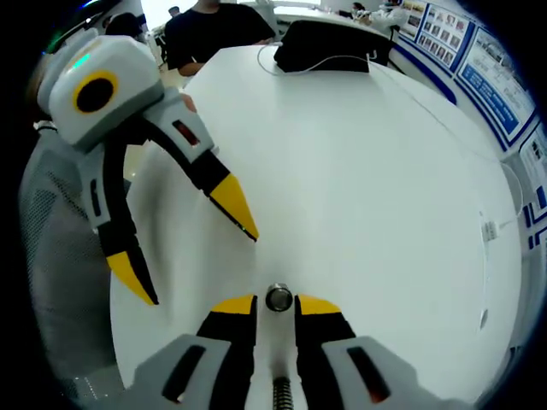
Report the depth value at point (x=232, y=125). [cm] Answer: 21.3 centimetres
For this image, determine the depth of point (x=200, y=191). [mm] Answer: 178 millimetres
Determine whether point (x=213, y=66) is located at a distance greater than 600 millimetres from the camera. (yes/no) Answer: no
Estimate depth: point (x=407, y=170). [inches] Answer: 7.7 inches
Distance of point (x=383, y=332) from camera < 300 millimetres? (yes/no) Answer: yes
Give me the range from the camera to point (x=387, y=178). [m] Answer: 0.189 metres
